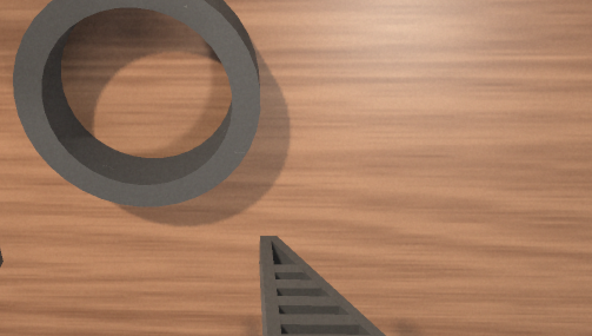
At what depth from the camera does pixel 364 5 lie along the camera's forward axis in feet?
0.701

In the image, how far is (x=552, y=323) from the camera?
1.018ft

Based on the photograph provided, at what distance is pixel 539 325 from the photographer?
311mm

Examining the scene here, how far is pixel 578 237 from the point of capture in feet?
0.925

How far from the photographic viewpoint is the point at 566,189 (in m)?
0.267

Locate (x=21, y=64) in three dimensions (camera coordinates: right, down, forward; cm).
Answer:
(-10.6, -4.0, 18.8)

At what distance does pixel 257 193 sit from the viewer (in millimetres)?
254

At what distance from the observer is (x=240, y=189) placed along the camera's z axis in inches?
9.93

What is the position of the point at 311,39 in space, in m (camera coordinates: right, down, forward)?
(0.006, -0.054, 0.219)

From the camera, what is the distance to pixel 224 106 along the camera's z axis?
23.0cm

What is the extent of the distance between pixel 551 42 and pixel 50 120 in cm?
21.0

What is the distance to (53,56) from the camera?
0.649ft

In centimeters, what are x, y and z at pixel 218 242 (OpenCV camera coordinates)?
(-4.0, 3.8, 26.7)
